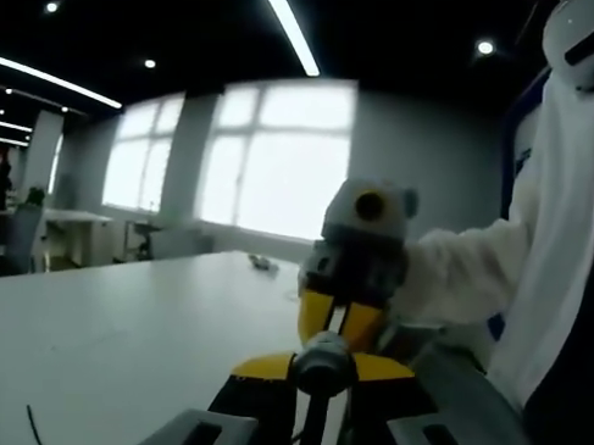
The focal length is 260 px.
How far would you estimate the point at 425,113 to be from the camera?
219.8 centimetres

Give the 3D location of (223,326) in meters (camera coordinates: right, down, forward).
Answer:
(-0.228, 0.310, 0.719)

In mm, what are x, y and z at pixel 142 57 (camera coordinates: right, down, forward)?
(-1991, -2076, 2313)

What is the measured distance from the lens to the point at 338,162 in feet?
8.024

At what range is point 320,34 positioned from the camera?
205.8 centimetres

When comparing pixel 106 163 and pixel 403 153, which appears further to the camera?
pixel 106 163

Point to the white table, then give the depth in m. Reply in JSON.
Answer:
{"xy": [134, 322], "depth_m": 0.589}

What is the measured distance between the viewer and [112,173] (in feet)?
10.713

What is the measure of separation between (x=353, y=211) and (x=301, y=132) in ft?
8.219

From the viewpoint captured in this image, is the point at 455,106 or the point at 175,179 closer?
the point at 455,106

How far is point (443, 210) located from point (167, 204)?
3.034 metres

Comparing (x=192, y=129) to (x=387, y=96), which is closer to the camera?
(x=387, y=96)

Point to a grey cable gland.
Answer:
(322, 357)

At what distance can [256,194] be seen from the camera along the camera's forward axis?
2.661m

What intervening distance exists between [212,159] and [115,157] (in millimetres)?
2002

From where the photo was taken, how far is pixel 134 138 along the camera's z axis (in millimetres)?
3153

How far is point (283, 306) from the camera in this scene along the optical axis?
3.270 feet

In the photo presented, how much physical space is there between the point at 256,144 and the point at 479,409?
2.792 metres

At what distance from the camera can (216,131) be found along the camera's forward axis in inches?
110.94
